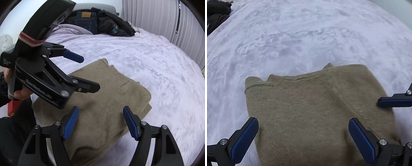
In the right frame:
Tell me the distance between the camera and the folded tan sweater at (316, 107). 15.4 centimeters.
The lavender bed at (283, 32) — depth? 30.8 centimeters.
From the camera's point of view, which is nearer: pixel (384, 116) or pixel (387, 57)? Pixel (384, 116).
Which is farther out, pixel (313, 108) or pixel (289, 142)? Pixel (313, 108).
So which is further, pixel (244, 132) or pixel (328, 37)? Pixel (328, 37).
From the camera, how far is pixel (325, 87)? 17.2 centimeters.
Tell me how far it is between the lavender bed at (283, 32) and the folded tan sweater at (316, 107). 25.9 centimeters.
